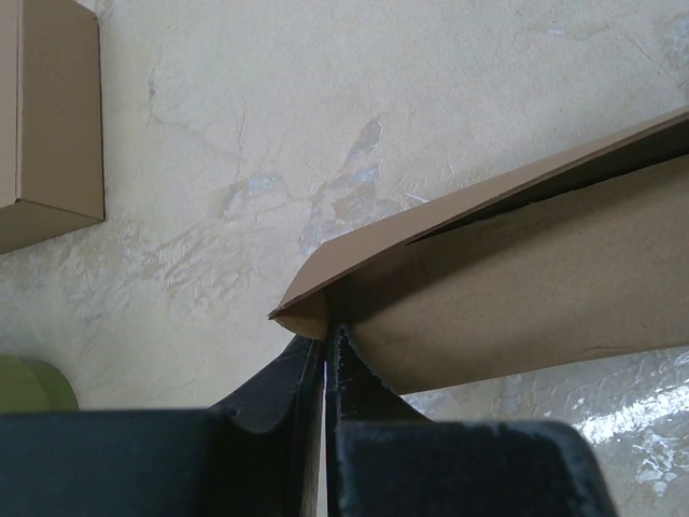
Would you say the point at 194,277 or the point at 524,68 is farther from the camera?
the point at 194,277

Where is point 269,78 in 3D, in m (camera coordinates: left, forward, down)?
(0.056, 0.286, -0.126)

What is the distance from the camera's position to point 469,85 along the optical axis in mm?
237

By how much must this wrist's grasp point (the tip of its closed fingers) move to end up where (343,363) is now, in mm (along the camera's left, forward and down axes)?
(-6, -45, 0)

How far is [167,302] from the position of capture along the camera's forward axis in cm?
29.3

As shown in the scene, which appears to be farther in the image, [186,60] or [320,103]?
[186,60]

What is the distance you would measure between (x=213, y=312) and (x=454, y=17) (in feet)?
0.775

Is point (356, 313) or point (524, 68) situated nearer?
point (356, 313)

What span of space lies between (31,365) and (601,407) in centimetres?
37.1

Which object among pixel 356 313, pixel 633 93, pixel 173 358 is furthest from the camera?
pixel 173 358

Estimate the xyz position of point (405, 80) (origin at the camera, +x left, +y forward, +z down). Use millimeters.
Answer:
(-32, 251, -109)

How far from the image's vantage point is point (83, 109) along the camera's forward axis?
324 millimetres

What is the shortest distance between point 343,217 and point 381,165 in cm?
3.8

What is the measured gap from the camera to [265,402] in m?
0.080

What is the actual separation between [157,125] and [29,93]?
0.081 meters

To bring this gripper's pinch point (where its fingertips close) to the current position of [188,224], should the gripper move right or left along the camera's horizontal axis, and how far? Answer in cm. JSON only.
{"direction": "left", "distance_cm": 10.6}

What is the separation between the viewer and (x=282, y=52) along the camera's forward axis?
286 mm

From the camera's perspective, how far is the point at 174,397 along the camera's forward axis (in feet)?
0.920

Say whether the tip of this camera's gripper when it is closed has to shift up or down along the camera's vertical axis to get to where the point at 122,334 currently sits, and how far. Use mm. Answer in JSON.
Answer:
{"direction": "down", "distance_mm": 28}

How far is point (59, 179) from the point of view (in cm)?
29.3

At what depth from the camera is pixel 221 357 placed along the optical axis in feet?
0.891

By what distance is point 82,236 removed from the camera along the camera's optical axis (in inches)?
13.02

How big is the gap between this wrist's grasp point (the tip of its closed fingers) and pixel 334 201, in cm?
12.5

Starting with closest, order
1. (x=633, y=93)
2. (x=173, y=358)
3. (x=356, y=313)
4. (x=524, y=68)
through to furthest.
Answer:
(x=356, y=313) → (x=633, y=93) → (x=524, y=68) → (x=173, y=358)

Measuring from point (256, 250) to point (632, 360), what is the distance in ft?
0.705

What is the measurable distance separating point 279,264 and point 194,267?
0.219 feet

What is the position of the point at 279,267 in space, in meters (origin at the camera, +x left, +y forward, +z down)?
(0.045, 0.265, 0.004)
